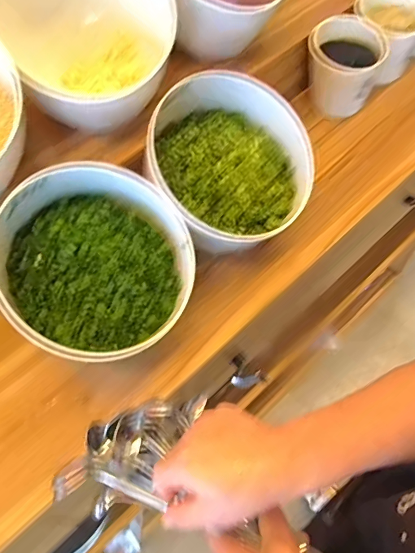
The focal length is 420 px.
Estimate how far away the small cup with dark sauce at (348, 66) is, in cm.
70.6
